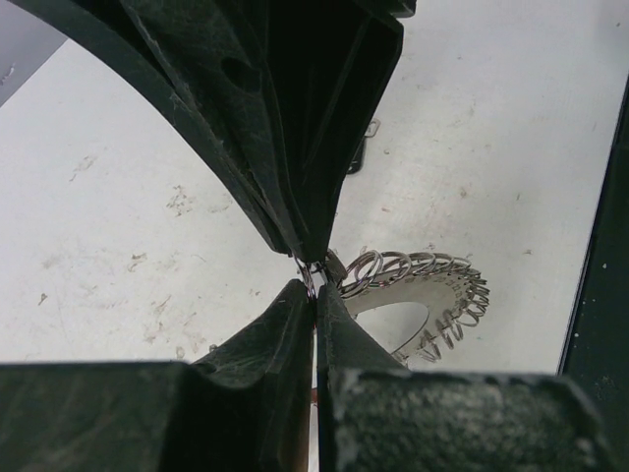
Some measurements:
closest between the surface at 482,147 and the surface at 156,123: The surface at 482,147.
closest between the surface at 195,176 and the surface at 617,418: The surface at 617,418.
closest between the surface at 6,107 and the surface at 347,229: The surface at 347,229.
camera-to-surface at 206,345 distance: 33.7 cm.
